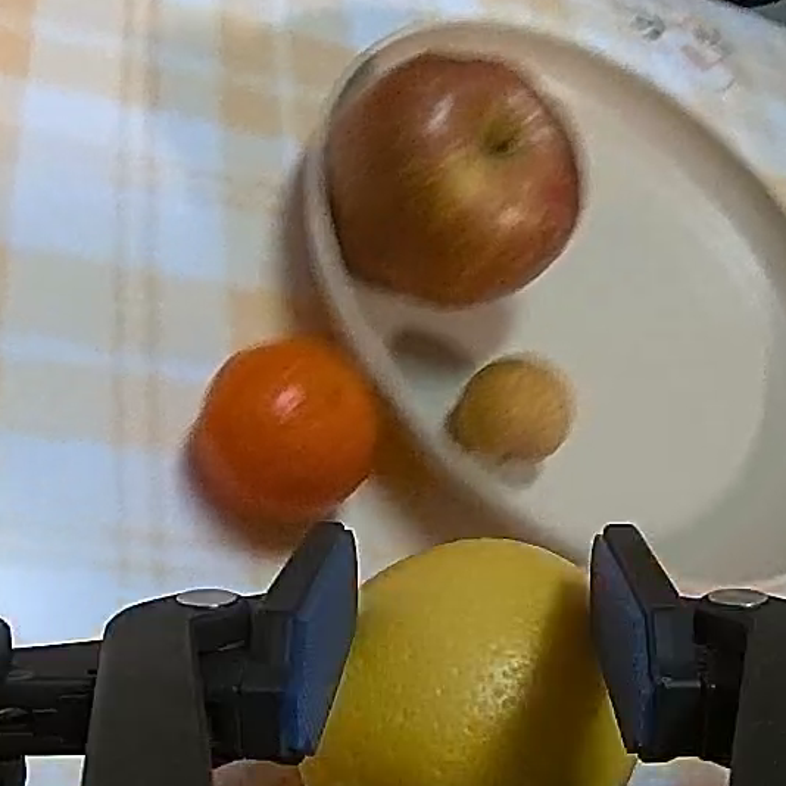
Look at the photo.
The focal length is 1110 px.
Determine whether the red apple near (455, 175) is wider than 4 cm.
Yes.
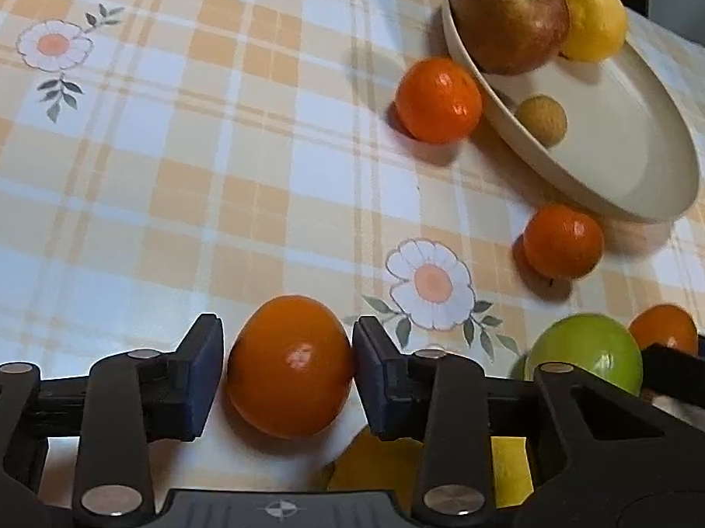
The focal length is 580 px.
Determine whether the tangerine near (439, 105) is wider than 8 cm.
No.
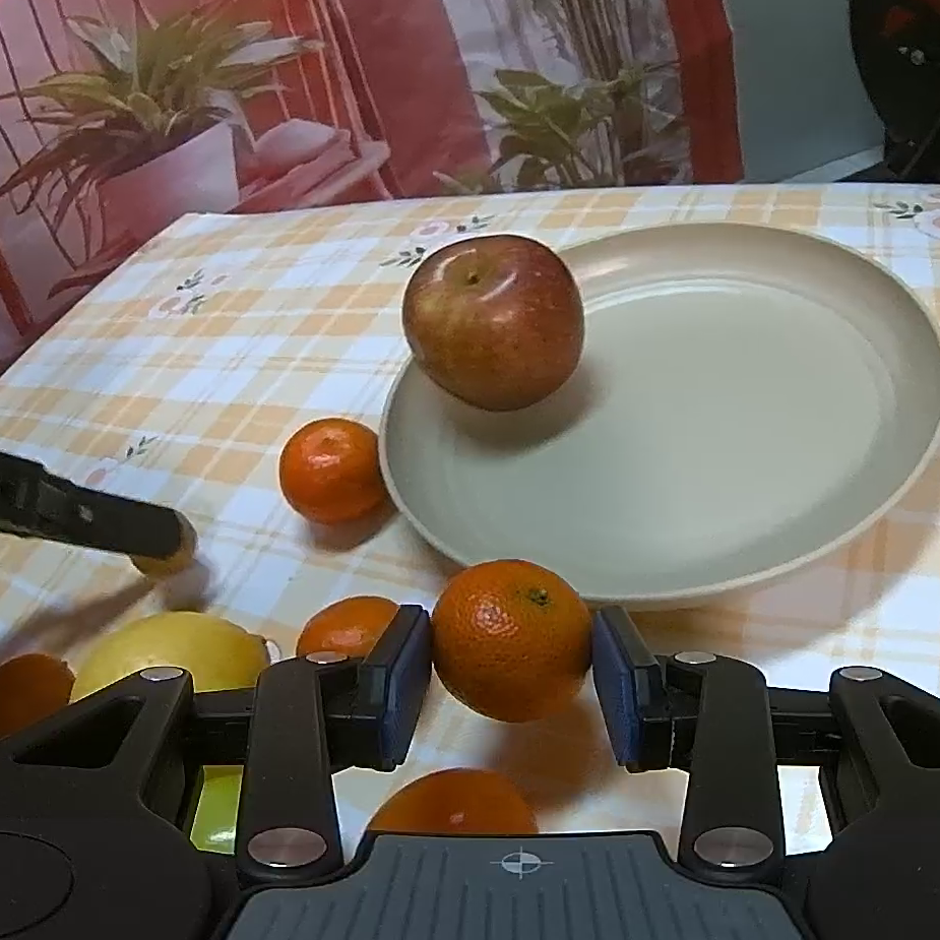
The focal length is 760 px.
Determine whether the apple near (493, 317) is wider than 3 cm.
Yes.
